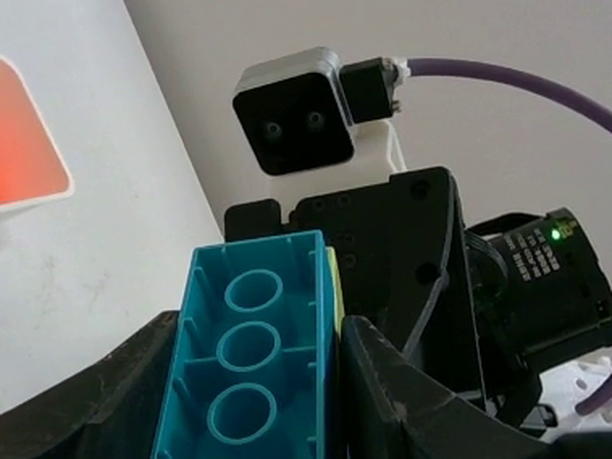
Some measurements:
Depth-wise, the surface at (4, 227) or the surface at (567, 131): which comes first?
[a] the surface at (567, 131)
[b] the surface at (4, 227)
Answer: b
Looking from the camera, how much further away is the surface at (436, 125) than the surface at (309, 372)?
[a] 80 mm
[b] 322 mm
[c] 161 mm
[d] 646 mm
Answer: d
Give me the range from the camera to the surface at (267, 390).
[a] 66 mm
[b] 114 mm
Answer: b
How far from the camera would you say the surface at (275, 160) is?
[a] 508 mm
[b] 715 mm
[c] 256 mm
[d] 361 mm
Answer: c
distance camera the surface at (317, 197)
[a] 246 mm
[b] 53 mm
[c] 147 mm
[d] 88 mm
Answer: a
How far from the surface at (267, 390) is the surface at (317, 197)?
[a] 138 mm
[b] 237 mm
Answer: a
